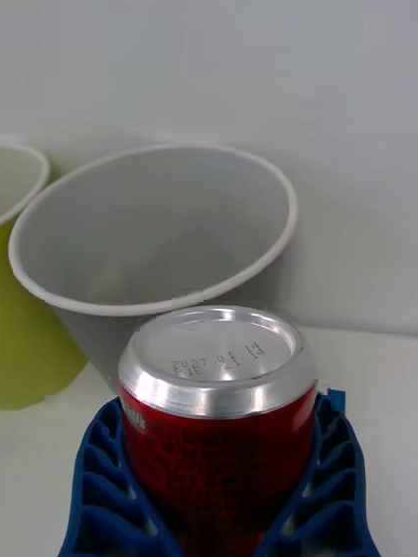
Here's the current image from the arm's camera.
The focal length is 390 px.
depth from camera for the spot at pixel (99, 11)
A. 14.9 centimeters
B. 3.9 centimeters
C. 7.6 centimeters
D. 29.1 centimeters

D. 29.1 centimeters

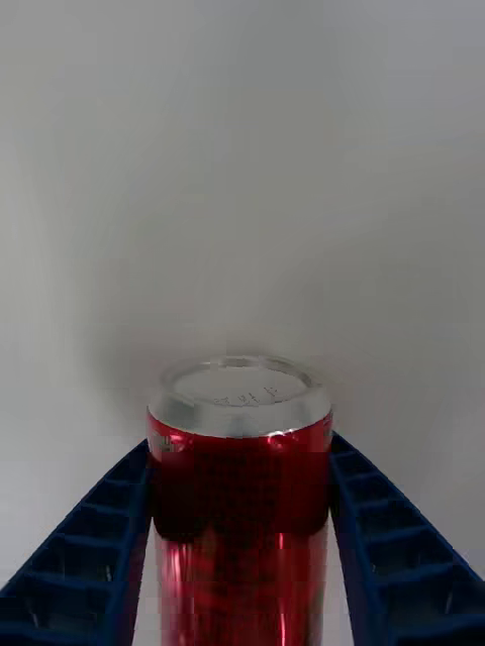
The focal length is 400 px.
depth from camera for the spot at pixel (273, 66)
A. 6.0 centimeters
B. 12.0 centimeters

B. 12.0 centimeters

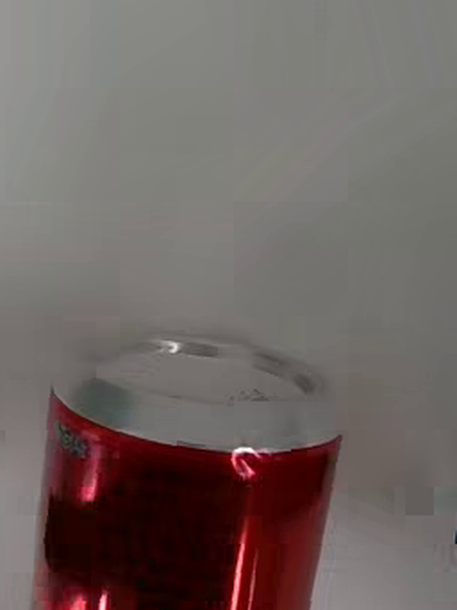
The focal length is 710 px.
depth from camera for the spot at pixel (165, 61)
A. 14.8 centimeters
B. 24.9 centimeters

A. 14.8 centimeters

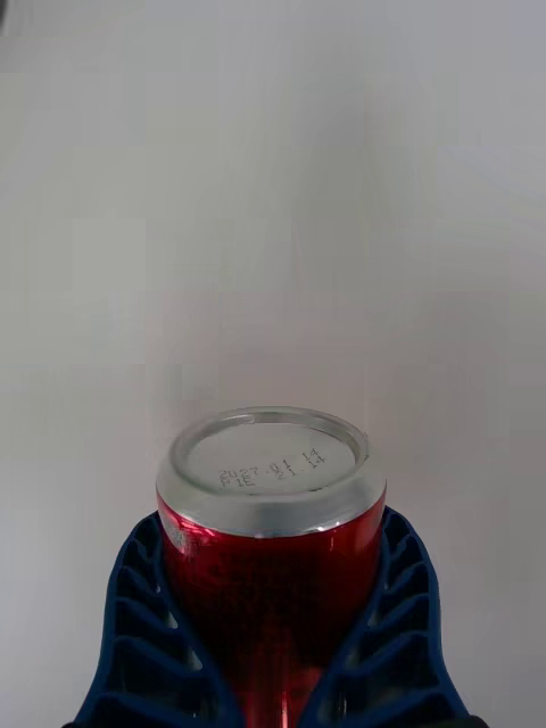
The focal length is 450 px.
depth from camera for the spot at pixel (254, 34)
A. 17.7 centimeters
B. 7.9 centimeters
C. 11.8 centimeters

A. 17.7 centimeters

